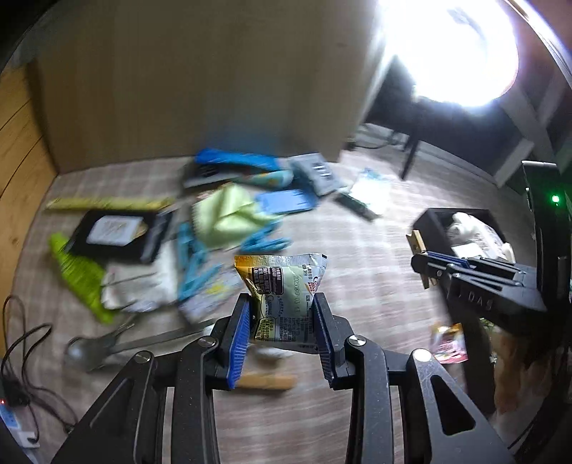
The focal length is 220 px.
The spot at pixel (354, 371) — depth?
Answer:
It's 0.065 m away.
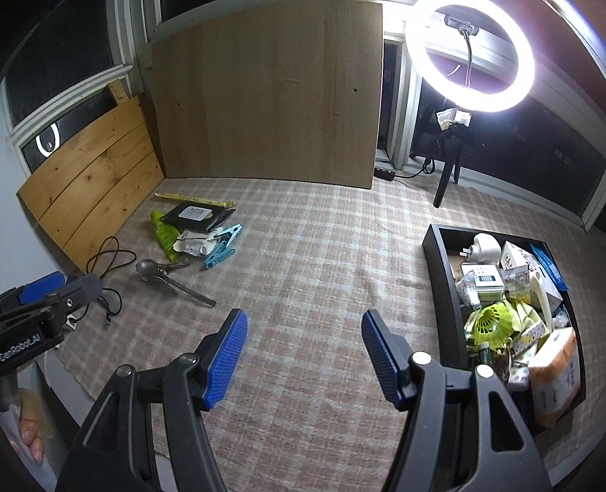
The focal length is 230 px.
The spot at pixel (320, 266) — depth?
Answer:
It's 0.332 m away.
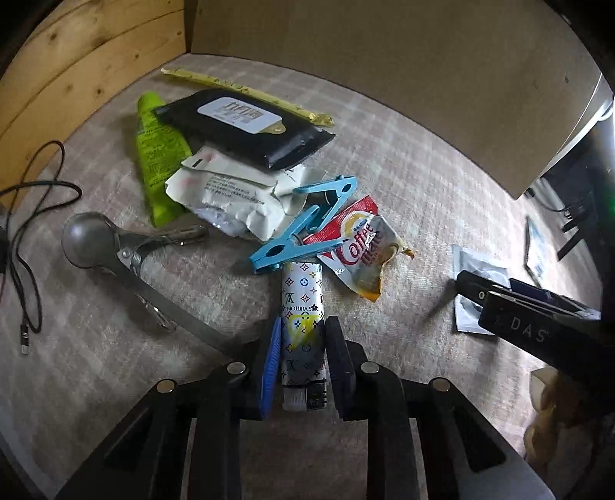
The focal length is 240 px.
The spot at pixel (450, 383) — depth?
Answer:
It's 0.063 m away.
